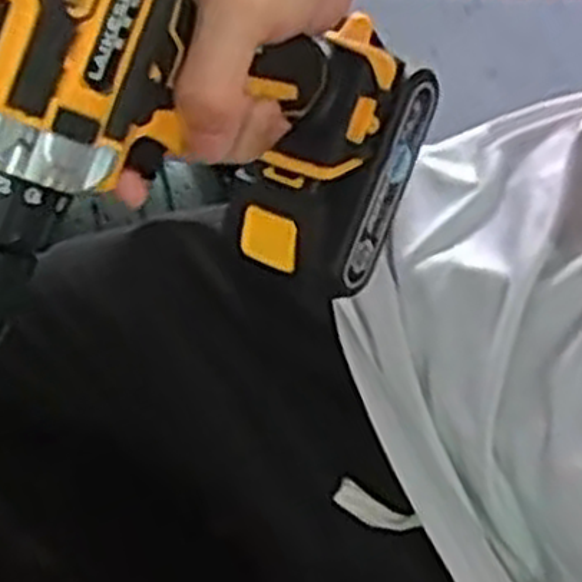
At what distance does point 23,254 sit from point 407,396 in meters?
0.225

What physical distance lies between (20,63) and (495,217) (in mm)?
260

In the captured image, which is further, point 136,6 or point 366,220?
point 366,220

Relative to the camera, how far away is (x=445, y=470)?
0.497 meters

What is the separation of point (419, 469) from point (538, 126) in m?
0.181

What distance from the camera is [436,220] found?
52.1cm

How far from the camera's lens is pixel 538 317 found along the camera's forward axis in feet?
1.513

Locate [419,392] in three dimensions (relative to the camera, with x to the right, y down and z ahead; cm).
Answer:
(6.1, 4.8, 50.4)

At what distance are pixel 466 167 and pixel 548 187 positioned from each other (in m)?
0.074

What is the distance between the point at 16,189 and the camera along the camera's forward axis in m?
0.331

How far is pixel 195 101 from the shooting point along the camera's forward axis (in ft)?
1.214

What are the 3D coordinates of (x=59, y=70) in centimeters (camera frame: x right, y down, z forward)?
(-7.1, -6.7, 32.5)

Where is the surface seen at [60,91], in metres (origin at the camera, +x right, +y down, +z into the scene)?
(-0.070, -0.061, 0.326)

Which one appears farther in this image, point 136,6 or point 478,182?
point 478,182

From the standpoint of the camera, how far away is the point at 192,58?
365mm

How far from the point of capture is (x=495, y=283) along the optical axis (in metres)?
0.480

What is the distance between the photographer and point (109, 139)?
0.348 metres

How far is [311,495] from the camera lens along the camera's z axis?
2.021ft

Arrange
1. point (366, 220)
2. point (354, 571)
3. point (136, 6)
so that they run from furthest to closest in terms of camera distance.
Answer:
point (354, 571) > point (366, 220) > point (136, 6)

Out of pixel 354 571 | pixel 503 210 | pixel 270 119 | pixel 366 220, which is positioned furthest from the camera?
pixel 354 571

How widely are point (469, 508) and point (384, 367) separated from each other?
77mm

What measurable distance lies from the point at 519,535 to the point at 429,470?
52 millimetres
